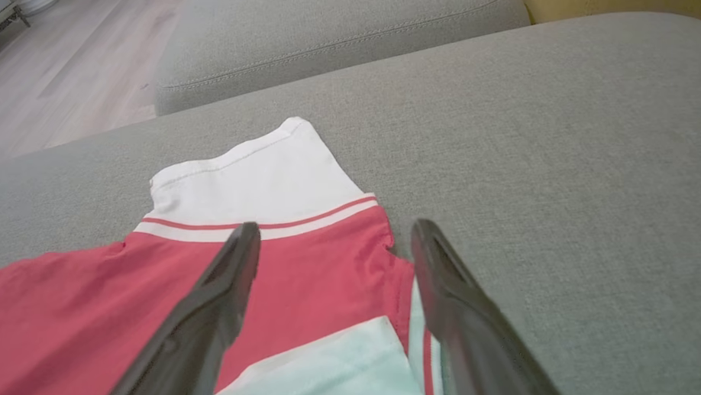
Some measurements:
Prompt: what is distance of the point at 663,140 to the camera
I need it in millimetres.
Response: 231mm

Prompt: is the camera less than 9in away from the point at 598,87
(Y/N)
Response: N

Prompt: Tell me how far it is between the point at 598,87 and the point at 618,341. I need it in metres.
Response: 0.189m

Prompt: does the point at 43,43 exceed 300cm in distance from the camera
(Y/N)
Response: N

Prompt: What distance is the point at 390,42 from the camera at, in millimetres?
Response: 490mm

